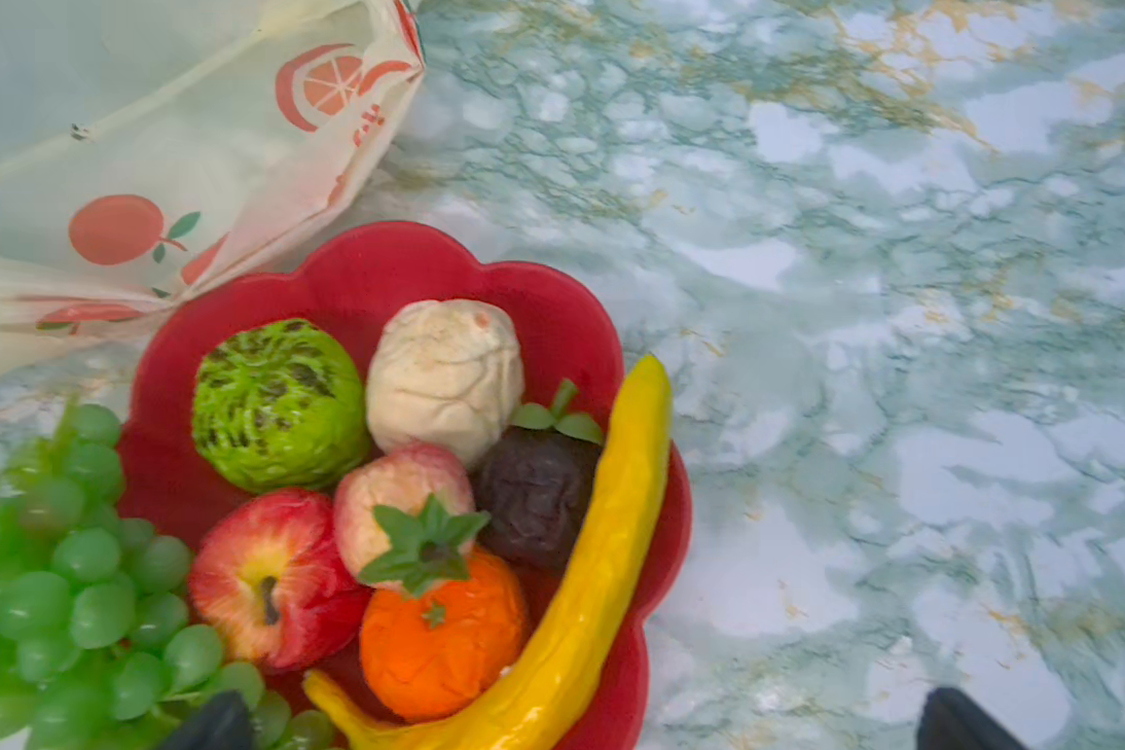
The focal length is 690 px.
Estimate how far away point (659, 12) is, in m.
0.446
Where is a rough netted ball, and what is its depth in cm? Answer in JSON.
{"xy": [281, 405], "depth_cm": 27.1}
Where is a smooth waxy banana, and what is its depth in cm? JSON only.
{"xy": [568, 621], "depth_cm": 24.1}
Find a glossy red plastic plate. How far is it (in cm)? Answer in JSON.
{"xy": [396, 268], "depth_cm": 32.8}
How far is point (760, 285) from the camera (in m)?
0.374
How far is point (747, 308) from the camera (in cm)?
36.9
